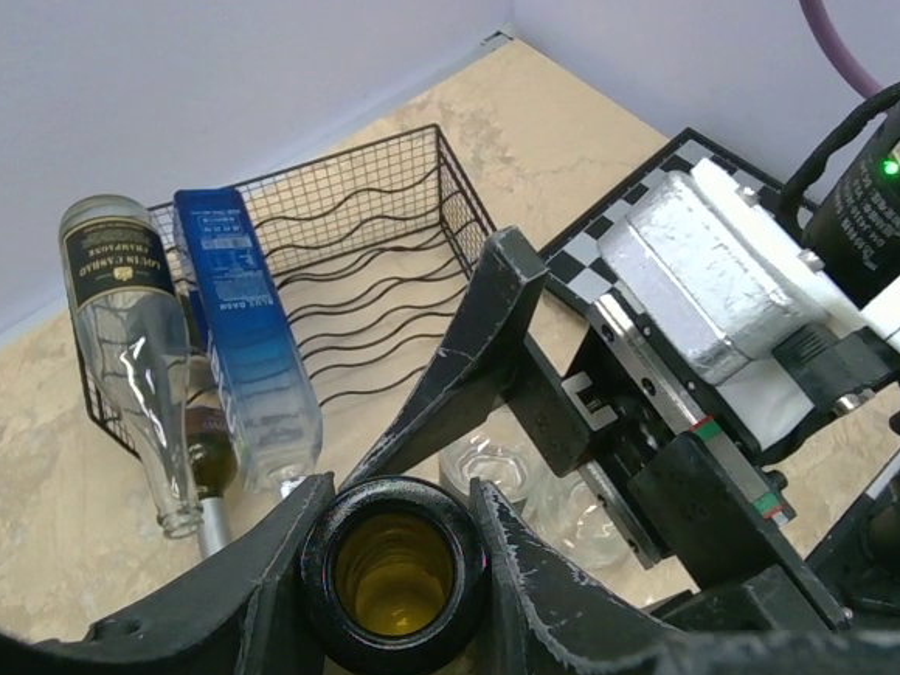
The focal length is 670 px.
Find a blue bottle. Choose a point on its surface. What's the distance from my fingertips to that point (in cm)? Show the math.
Where the fingertips would meet: at (402, 485), depth ≈ 14.8 cm
Blue bottle: at (270, 404), depth ≈ 49.9 cm
Ahead = object depth − fingertip depth = 49.9 − 14.8 = 35.1 cm
Right of the fingertips ≈ -11.8 cm
Down from the fingertips ≈ -0.3 cm
Distance = √(ahead² + right² + down²) = √(35.1² + (-11.8)² + (-0.3)²) = 37.0 cm
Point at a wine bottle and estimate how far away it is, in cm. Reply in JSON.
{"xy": [129, 321], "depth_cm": 52.1}
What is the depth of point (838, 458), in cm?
64.9
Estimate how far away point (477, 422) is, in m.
0.277
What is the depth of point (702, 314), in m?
0.135
